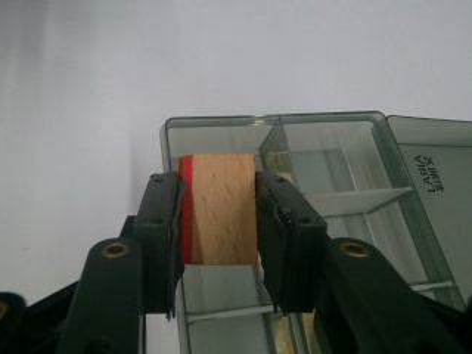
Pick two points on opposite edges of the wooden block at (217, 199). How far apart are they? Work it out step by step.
Physical size: about 2.9 cm
Edges: (216, 153), (220, 262)
Size in pixels = sqrt((220 - 216)^2 + (262 - 153)^2) = 109 px
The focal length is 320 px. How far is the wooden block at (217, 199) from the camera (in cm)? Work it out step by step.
Distance from the camera = focal length * physical size / size in pixels = 320 * 2.9 / 109 = 8.5 cm
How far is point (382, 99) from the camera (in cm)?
24.9
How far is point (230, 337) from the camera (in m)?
0.168
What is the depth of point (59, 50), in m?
0.230
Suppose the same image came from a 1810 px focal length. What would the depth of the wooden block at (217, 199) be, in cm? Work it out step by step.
Distance from the camera = focal length * physical size / size in pixels = 1810 * 2.9 / 109 = 48.2 cm
